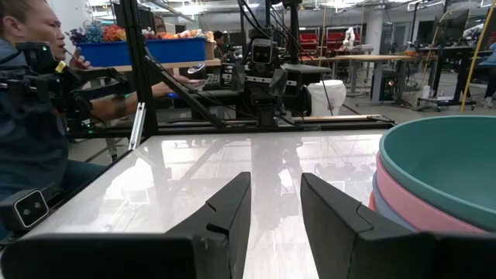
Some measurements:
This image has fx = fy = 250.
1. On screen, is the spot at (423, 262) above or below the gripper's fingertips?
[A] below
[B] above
[A]
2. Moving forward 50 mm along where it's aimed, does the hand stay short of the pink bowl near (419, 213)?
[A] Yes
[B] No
[B]
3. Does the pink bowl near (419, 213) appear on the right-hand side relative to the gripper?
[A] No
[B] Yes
[B]
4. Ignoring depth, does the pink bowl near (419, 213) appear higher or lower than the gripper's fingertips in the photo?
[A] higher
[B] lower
[B]
